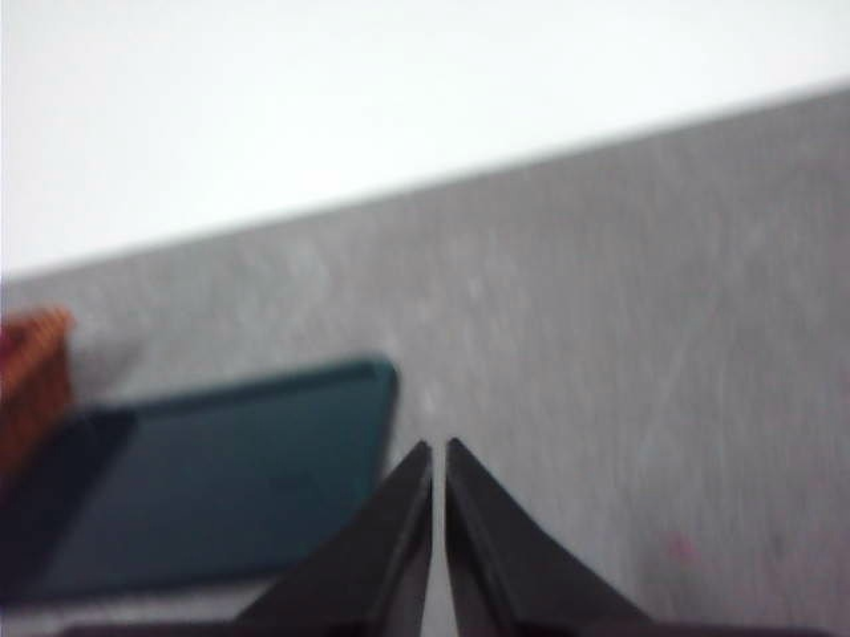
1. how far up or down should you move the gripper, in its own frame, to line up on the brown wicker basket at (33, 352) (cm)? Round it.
down by 11cm
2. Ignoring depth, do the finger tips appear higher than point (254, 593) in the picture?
yes
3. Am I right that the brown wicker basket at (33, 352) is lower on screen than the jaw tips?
no
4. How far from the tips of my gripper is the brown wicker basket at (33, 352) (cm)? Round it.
43cm
